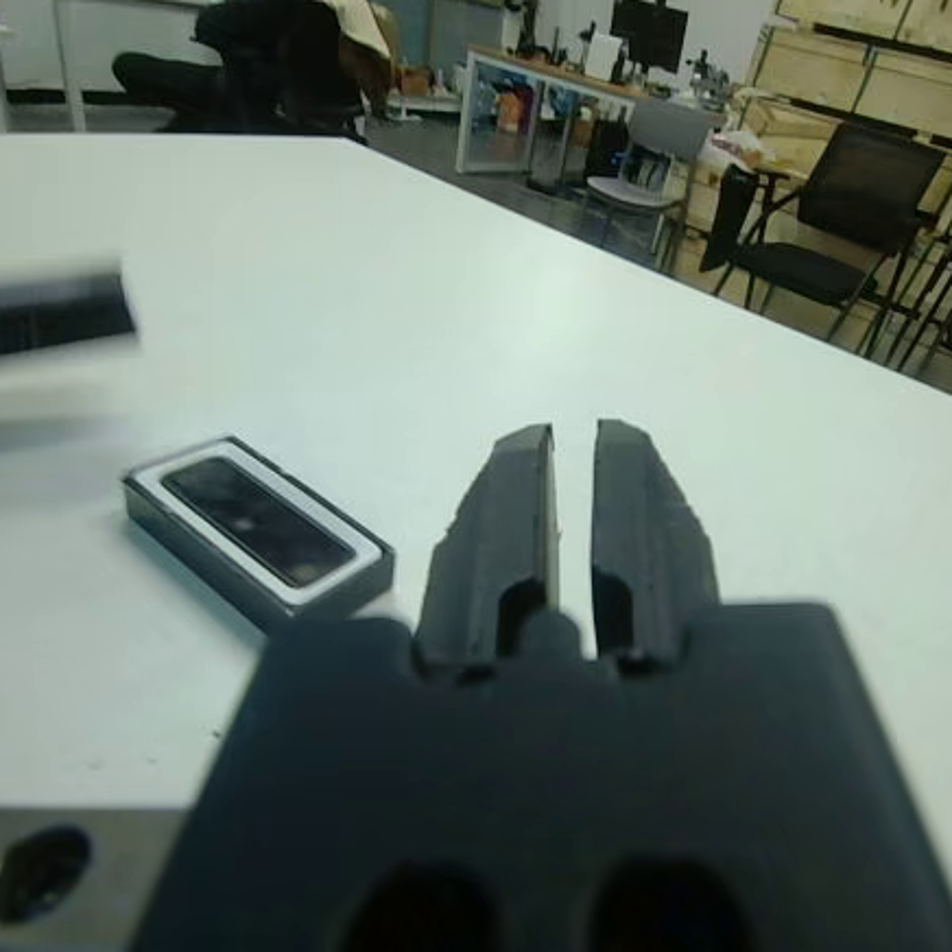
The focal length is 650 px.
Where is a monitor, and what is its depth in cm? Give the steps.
Position in the image: (647, 25)
Edges: (612, 26), (682, 42)
Apparent span = √((682 - 612)² + (42 - 26)²) = 72 px
Real span ≈ 39.3 cm
Distance = focal length × real span / apparent span = 650 × 39.3 / 72 = 354.8 cm
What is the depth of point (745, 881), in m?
0.042
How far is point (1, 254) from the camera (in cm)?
43.3
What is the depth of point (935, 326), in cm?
220.3
